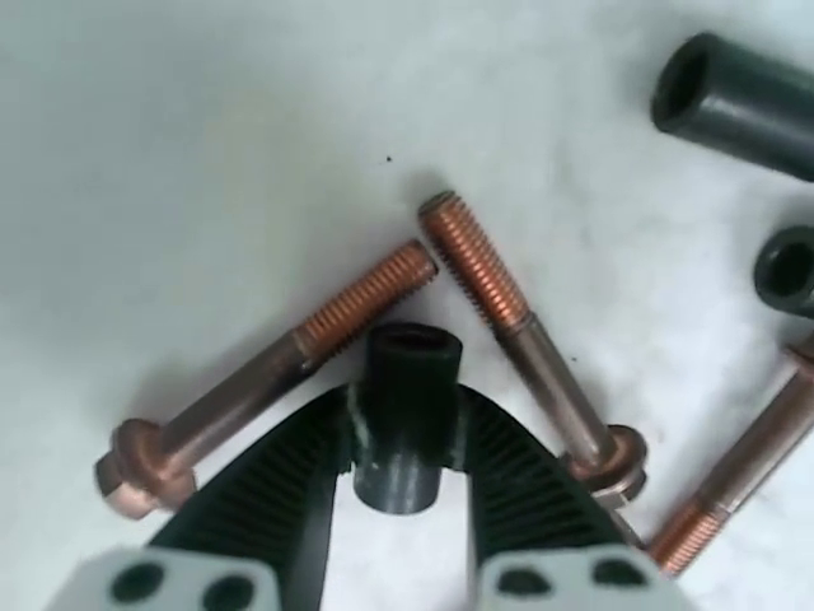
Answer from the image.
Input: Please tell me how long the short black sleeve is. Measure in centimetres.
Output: 4 cm
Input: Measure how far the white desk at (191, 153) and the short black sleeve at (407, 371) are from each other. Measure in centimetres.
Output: 7 cm
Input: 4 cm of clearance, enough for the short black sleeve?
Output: Yes
